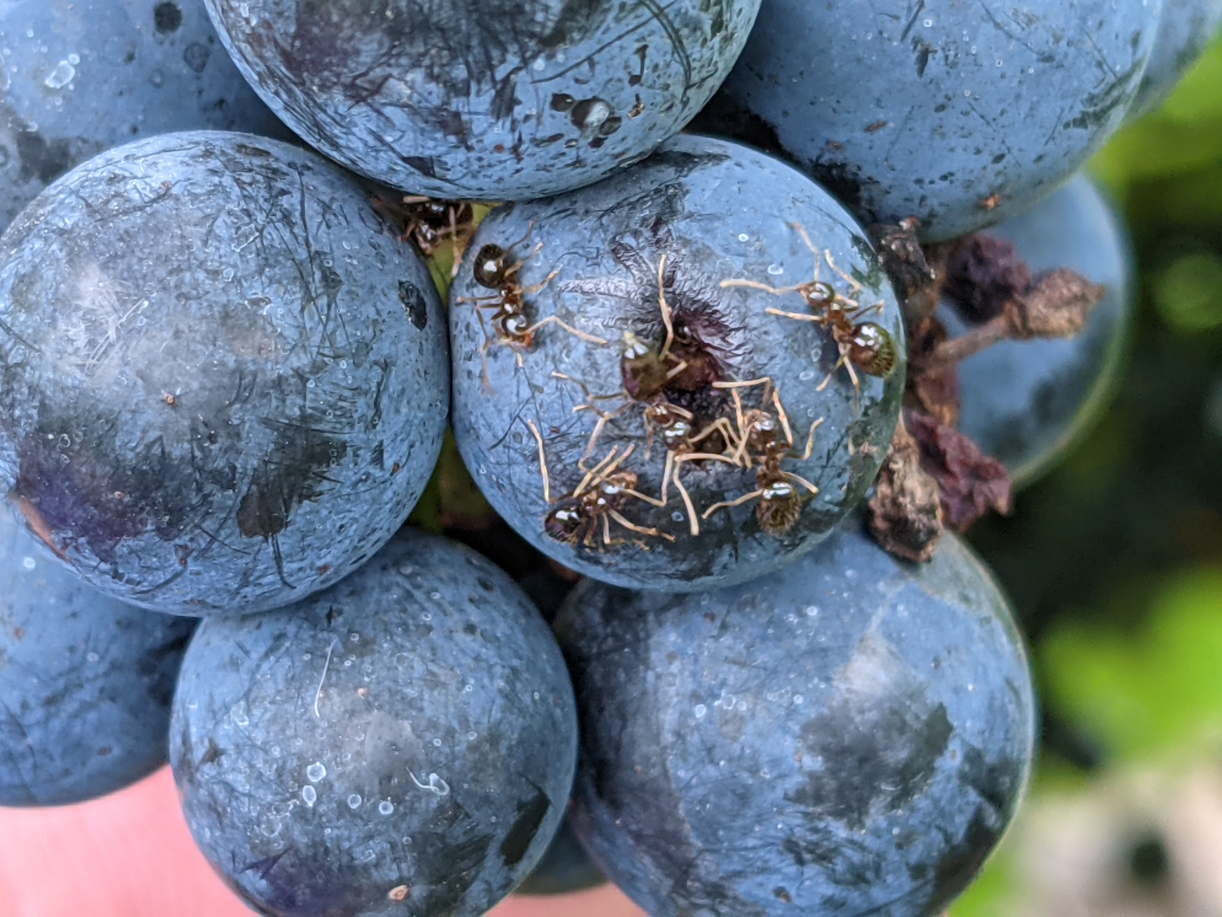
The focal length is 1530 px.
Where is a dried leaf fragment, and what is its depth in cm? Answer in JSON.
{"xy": [906, 503], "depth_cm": 5.4}
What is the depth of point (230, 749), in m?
0.051
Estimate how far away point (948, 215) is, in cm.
5.4
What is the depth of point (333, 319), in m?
0.045
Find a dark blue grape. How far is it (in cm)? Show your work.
Location: (714, 345)
Endpoints: (494, 506), (853, 220)
Apparent size = √((853 - 494)² + (506 - 220)²) = 459 px
Physical size ≈ 1.4 cm
Depth = focal length × physical size / apparent size = 1530 × 1.4 / 459 = 4.7 cm
